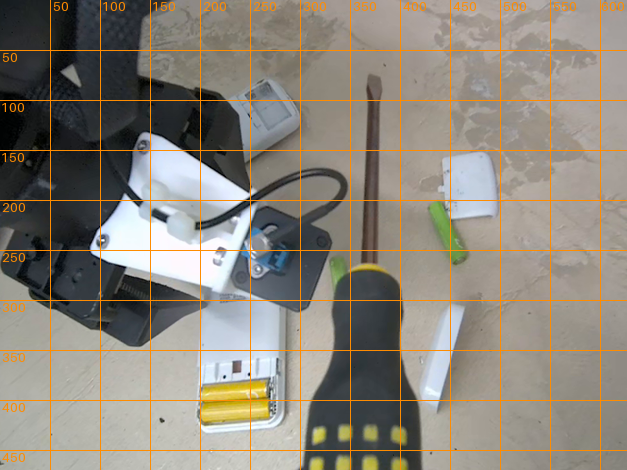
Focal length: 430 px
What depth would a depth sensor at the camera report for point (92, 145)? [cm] Its depth is about 17.9 cm.
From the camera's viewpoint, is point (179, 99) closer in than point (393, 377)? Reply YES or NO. NO
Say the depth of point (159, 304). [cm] Around 22.0 cm.
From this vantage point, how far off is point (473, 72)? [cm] Depth: 34.2 cm.
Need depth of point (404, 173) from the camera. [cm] It's about 31.6 cm away.
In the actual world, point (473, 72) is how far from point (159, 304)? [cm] 28.3 cm
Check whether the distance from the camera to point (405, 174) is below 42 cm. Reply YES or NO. YES
